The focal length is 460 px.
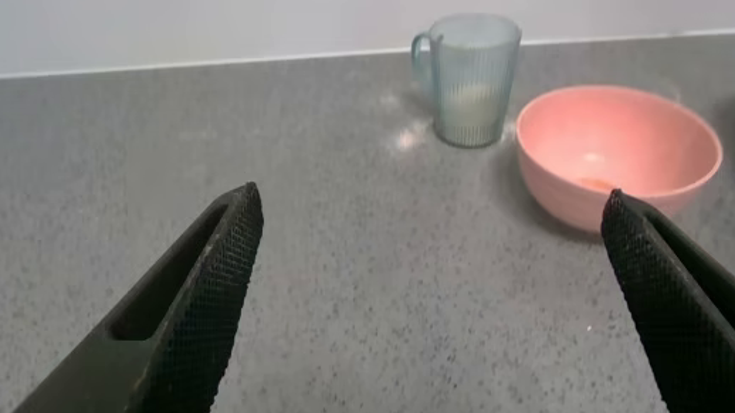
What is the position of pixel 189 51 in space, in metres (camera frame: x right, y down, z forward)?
(-0.251, -0.218, 0.666)

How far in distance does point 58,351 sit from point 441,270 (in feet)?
0.924

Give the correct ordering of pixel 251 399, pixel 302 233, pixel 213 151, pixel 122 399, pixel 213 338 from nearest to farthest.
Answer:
pixel 122 399, pixel 213 338, pixel 251 399, pixel 302 233, pixel 213 151

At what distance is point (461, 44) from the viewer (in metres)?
0.463

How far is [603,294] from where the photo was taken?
0.320m

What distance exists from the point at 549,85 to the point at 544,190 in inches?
10.02

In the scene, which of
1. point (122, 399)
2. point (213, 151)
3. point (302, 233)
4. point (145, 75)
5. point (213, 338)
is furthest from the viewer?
point (145, 75)

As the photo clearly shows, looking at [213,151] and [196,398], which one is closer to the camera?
[196,398]

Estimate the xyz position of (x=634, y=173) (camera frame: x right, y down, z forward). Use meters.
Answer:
(0.235, -0.029, 0.390)

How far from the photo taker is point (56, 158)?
522mm

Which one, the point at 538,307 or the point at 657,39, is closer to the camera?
the point at 538,307

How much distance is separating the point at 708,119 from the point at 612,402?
14.17 inches

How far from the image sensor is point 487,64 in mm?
398

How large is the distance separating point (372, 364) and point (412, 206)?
15.5cm

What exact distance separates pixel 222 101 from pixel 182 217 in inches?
8.46

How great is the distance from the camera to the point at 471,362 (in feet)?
0.955

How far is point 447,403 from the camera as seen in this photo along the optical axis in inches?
10.76

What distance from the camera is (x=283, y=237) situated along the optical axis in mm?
395

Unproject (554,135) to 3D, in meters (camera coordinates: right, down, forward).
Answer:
(0.165, -0.062, 0.398)

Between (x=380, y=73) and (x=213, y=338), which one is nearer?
(x=213, y=338)

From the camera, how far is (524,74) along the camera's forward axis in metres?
0.568

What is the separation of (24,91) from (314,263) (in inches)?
21.80

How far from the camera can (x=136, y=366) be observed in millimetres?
70
